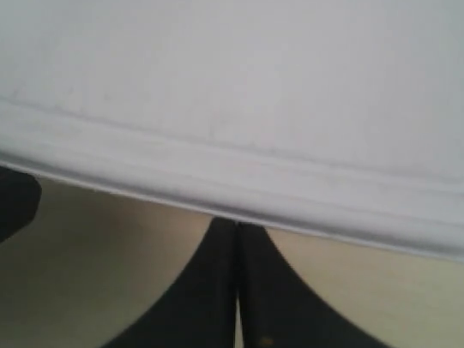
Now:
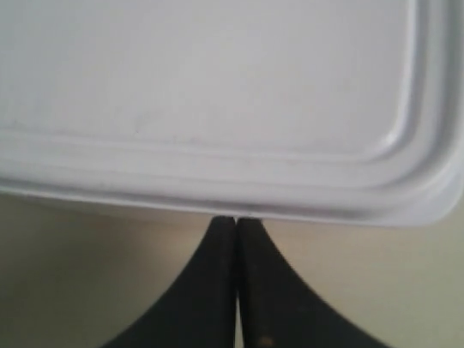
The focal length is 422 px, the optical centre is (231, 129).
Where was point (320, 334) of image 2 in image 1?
on the gripper
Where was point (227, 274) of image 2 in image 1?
on the gripper
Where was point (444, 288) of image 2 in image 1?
out of view
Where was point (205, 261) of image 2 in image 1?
on the gripper
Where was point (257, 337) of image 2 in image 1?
on the gripper
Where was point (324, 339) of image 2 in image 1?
on the gripper
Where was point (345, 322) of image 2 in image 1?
on the gripper
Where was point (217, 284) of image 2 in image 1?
on the gripper
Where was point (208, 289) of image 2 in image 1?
on the gripper
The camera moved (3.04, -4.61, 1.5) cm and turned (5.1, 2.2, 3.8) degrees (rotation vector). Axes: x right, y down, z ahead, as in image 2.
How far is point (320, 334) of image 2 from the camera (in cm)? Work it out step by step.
Match in image 1: it moves with the camera, so can't triangulate
Depth by eye ≈ 6.4 cm
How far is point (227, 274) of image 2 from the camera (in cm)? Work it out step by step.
Match in image 1: it moves with the camera, so can't triangulate
Depth by eye ≈ 8.6 cm
